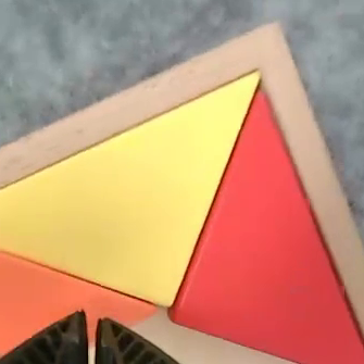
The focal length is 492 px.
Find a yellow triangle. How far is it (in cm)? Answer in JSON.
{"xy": [109, 208], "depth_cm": 13.5}
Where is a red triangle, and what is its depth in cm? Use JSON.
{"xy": [271, 263], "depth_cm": 14.2}
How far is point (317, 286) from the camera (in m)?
0.144
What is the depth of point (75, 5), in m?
0.137
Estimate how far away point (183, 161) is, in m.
0.135
